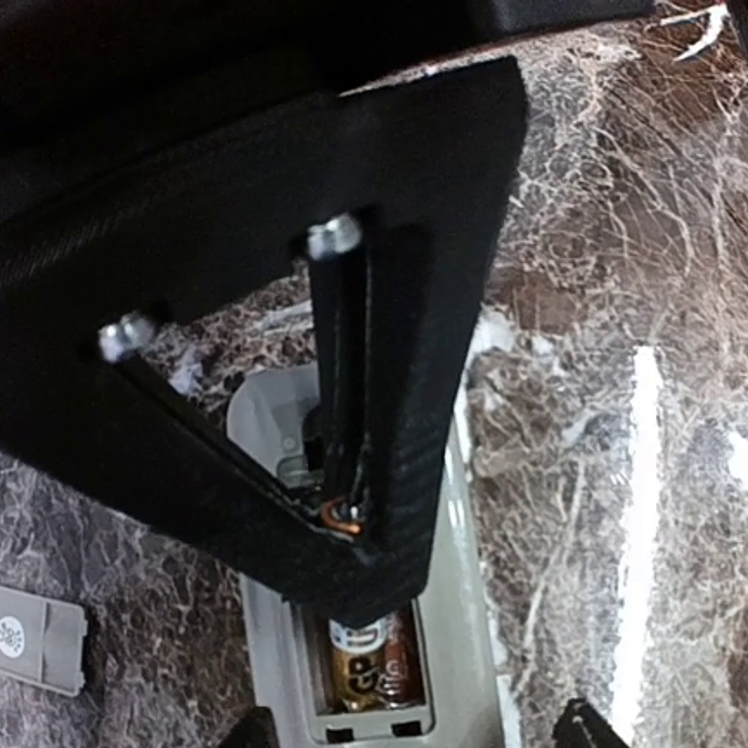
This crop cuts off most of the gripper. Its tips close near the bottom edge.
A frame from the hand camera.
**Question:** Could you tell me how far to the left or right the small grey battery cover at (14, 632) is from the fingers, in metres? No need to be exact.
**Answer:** 0.11 m left

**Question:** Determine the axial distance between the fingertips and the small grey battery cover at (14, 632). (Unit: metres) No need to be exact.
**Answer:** approximately 0.03 m

